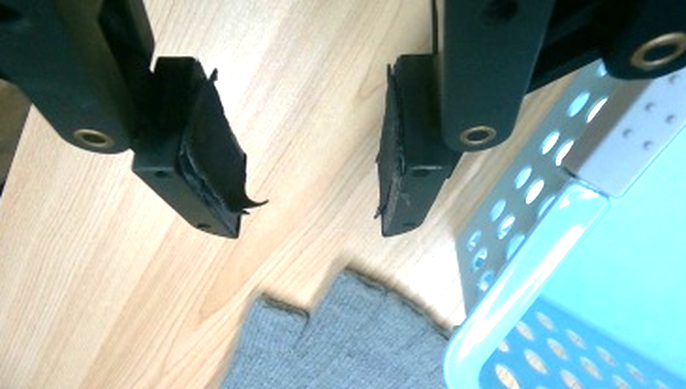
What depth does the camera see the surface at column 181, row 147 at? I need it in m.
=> Approximately 0.078 m.
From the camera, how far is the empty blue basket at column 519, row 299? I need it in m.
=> Approximately 0.097 m.
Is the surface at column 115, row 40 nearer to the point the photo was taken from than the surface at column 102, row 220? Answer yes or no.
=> Yes.
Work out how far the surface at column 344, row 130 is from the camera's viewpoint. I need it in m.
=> Approximately 0.173 m.
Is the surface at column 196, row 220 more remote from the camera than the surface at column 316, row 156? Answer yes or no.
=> No.
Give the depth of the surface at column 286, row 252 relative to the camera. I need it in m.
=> Approximately 0.197 m.
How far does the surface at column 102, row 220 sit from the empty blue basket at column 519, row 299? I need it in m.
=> Approximately 0.197 m.
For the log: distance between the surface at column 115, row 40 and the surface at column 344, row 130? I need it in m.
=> Approximately 0.111 m.
